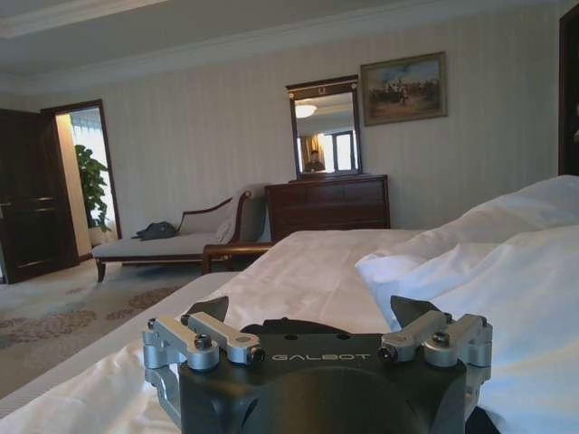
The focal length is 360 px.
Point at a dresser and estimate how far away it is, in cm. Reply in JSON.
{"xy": [346, 202], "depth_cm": 318.4}
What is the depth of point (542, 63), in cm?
305.3
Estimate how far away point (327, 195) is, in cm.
322.1
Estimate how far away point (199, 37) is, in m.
3.531
